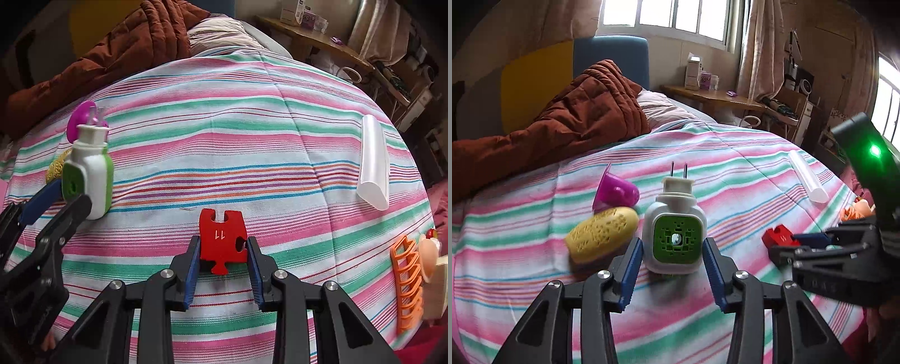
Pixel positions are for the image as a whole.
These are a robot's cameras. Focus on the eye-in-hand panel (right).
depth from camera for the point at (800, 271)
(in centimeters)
8.0 centimeters.
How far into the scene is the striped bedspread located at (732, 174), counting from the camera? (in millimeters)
262 millimeters.
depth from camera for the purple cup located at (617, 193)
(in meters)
0.168 meters.
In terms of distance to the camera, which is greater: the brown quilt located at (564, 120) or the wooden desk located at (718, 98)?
The wooden desk.
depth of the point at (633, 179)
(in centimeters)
22.9 centimeters.
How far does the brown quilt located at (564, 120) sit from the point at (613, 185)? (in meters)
0.209 meters.
